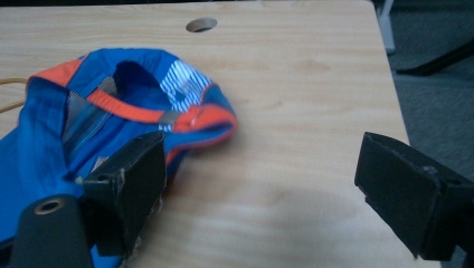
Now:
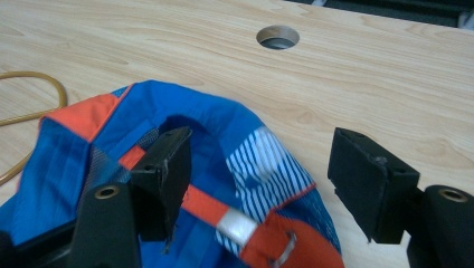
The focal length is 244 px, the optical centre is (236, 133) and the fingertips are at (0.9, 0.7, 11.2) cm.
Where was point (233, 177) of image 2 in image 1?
[167, 95]
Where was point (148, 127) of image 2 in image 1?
[104, 76]
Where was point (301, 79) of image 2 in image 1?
[218, 46]
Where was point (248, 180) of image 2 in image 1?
[177, 94]
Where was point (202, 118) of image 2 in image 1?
[139, 60]
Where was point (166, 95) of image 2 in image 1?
[114, 54]
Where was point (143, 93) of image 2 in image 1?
[98, 55]
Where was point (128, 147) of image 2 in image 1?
[92, 90]
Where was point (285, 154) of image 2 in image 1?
[195, 70]
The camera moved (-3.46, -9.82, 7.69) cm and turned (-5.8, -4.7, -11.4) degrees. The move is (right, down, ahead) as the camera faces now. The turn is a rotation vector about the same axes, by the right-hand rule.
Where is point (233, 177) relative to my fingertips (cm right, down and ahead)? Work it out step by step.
Match in image 1: (167, 95)
Lens distortion: small
Corrected for the turn = (167, 95) rotated by (5.8, 4.7, 11.4) degrees = (198, 59)
Disparity in y = 59 - 177 = -118 px
Pixels from centre = 59 - 133 = -74 px
Depth = (focal length * move down - pixels from centre * move ahead) / disparity = (244 * (-9.82) - (-74) * 7.69) / (-118) = (-2396.08 - (-569.06)) / (-118) = -1827.02 / (-118) = 15.5 cm
Right of the camera = (x - centre x) * depth / focal length = (233 - 236) * 15.5 / 244 = -0.2 cm
Down from the camera = (y - centre y) * depth / focal length = (177 - 133) * 15.5 / 244 = 2.8 cm
Offset = (right, down, depth) - fingertips = (-0.2, 2.8, 15.5) - (0.9, 0.7, 11.2) = (-1.1, 2.1, 4.3) cm
Between the fingers? no
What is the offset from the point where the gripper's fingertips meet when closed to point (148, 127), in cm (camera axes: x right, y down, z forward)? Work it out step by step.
Match in image 1: (104, 76)
Lens distortion: small
Corrected for the turn = (104, 76) rotated by (5.8, 4.7, 11.4) degrees = (141, 29)
Disparity in y = 29 - 127 = -98 px
Pixels from centre = 29 - 133 = -104 px
Depth = (focal length * move down - pixels from centre * move ahead) / disparity = (244 * (-9.82) - (-104) * 7.69) / (-98) = (-2396.08 - (-799.76)) / (-98) = -1596.32 / (-98) = 16.3 cm
Right of the camera = (x - centre x) * depth / focal length = (148 - 236) * 16.3 / 244 = -5.9 cm
Down from the camera = (y - centre y) * depth / focal length = (127 - 133) * 16.3 / 244 = -0.4 cm
Offset = (right, down, depth) - fingertips = (-5.9, -0.4, 16.3) - (0.9, 0.7, 11.2) = (-6.8, -1.1, 5.1) cm
Between the fingers? no
